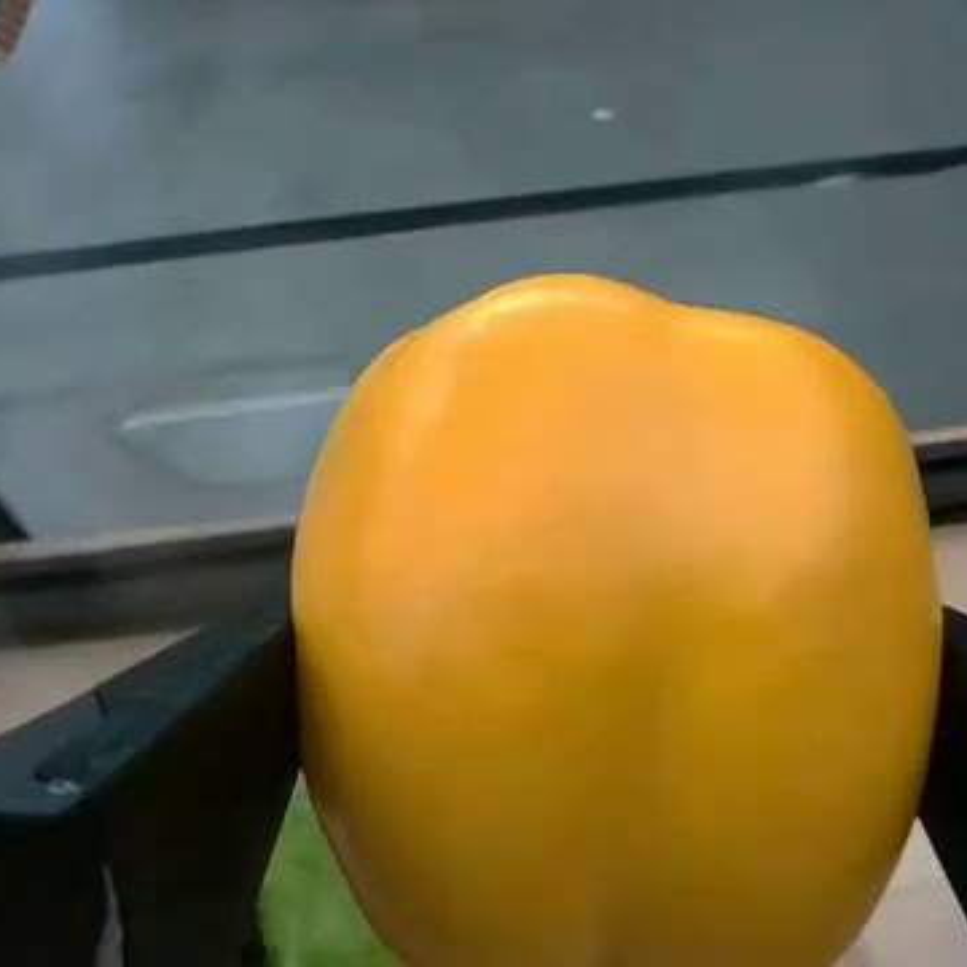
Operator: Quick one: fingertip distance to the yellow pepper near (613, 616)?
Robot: ~3.3 centimetres
